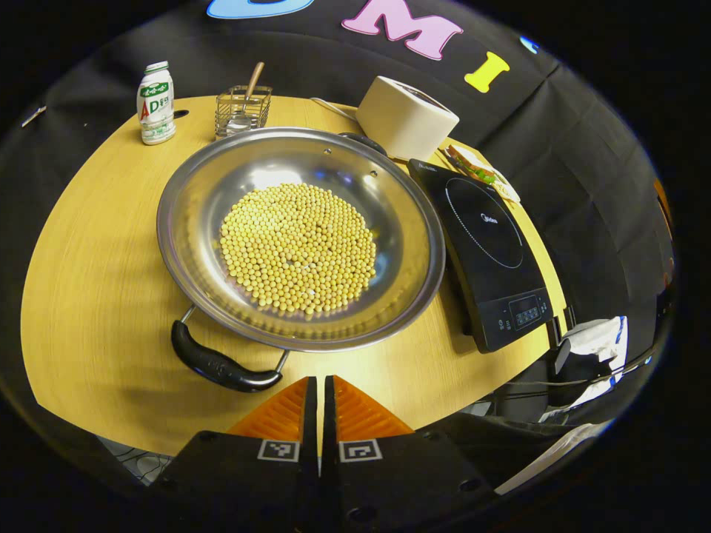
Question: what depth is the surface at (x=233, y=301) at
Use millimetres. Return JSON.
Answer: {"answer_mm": 183}

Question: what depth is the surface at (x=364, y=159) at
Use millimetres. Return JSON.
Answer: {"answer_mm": 270}

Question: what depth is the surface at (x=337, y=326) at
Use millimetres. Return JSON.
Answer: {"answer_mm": 196}

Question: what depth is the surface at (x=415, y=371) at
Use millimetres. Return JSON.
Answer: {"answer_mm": 239}

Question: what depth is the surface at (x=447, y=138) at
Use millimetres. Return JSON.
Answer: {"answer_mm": 677}

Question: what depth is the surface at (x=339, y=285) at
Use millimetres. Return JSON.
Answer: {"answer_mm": 238}

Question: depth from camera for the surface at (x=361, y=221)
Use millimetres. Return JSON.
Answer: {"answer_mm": 286}

